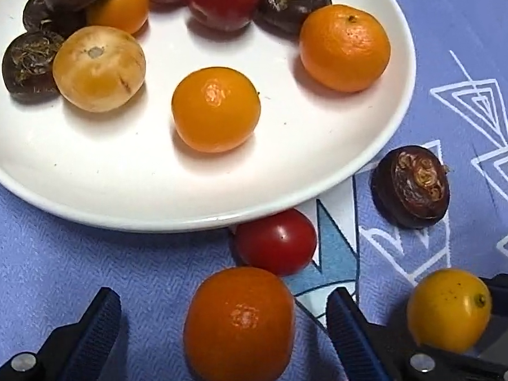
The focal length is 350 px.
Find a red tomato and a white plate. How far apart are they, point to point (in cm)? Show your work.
Red tomato: at (275, 242), depth ≈ 12.6 cm
White plate: at (115, 196), depth ≈ 13.3 cm
Offset across the image ≈ 6.5 cm
Depth offset = 13.3 − 12.6 = 0.7 cm
Total distance = √(offset across the image² + depth offset²) = √(6.5² + 0.7²) = 6.5 cm
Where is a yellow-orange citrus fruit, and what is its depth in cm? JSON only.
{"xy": [449, 310], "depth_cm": 10.1}
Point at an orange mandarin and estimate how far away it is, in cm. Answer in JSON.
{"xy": [239, 328], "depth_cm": 9.9}
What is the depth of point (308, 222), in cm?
13.2
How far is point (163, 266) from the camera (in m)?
0.143
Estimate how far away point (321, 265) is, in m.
0.147
